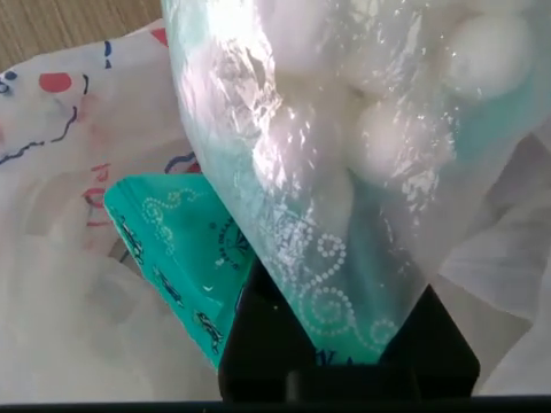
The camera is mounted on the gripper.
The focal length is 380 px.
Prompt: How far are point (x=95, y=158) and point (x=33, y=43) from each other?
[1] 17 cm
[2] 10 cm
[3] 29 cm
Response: 2

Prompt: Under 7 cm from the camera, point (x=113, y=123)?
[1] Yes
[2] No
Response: 2

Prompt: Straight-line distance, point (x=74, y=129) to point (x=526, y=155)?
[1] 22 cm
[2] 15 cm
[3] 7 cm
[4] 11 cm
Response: 1

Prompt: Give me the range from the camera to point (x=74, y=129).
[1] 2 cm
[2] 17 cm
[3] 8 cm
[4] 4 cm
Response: 2

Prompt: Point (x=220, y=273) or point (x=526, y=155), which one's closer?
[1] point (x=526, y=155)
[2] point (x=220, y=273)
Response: 2

